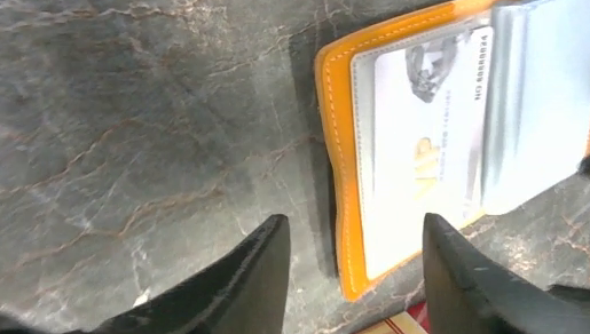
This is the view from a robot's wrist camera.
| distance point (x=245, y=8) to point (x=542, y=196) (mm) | 193 |
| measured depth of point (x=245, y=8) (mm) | 134 |
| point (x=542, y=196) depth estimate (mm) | 248 |
